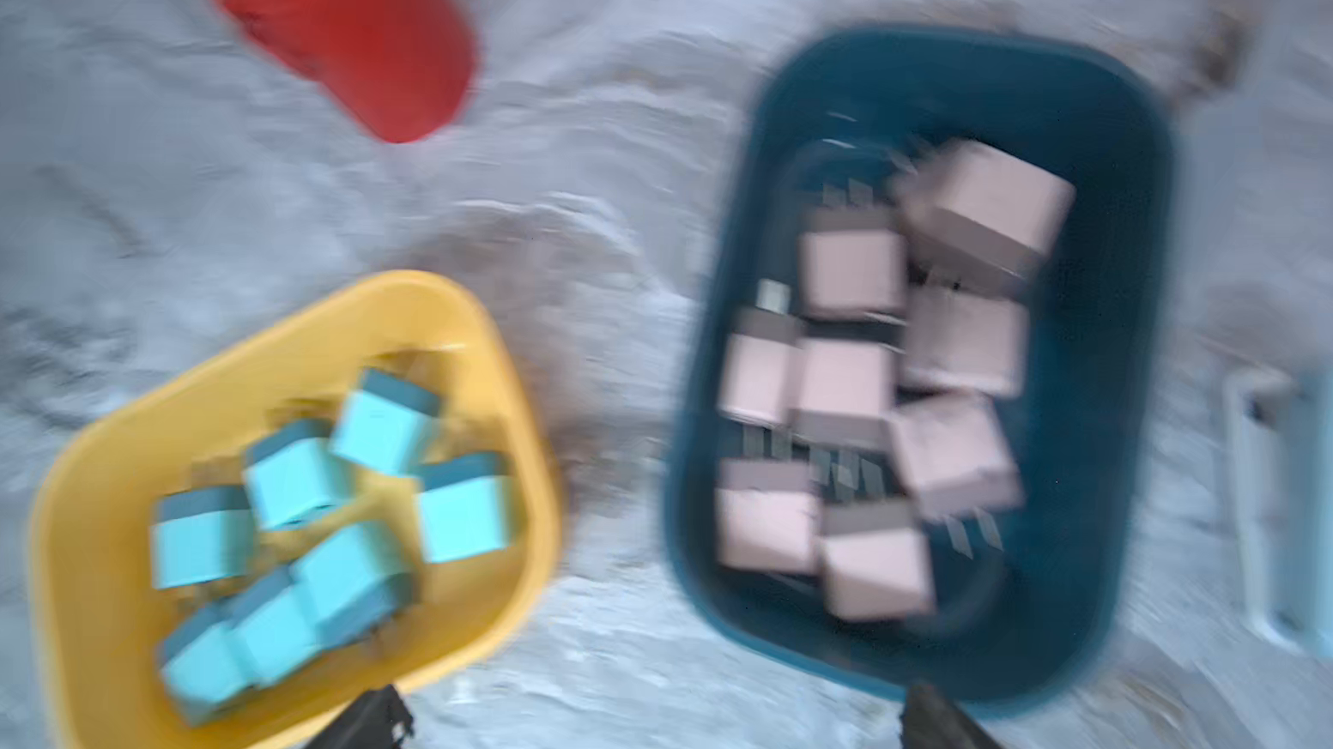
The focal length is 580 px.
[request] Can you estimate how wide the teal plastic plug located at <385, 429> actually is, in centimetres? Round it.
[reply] 4 cm.
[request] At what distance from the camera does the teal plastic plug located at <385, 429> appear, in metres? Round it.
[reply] 0.29 m.
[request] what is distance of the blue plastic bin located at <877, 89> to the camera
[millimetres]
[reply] 264 mm.
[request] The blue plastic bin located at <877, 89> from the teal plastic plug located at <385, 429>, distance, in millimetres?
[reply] 282 mm.
